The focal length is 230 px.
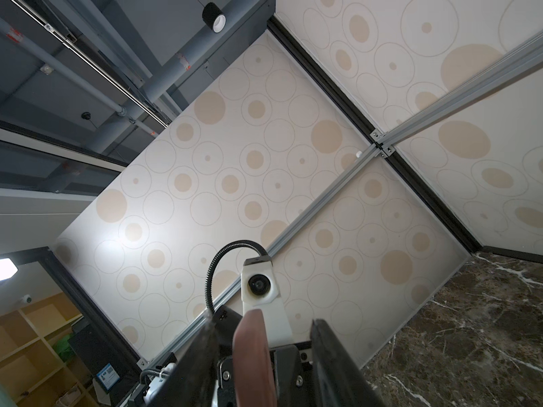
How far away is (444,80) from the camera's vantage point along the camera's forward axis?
1.524 feet

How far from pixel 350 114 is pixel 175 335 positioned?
87.9 centimetres

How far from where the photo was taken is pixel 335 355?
0.073 m

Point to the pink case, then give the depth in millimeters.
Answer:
(251, 352), 96 millimeters

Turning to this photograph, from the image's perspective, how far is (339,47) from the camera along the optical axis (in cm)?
62.6

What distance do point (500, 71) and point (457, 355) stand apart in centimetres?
53.6

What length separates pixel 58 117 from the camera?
2.437m

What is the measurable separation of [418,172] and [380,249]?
256 mm

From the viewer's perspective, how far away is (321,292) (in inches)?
29.47

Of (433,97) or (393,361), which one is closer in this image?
(433,97)

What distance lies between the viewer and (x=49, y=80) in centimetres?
213.4

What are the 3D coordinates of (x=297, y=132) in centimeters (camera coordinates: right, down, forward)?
(8.5, -22.3, 76.5)

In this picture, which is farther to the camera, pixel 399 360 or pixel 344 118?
pixel 344 118

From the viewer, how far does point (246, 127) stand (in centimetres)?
76.3

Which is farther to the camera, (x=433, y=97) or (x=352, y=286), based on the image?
(x=352, y=286)

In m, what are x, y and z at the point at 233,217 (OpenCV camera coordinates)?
(-0.127, 0.044, 0.751)

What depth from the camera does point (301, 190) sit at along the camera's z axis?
0.758 meters

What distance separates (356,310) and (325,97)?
664mm
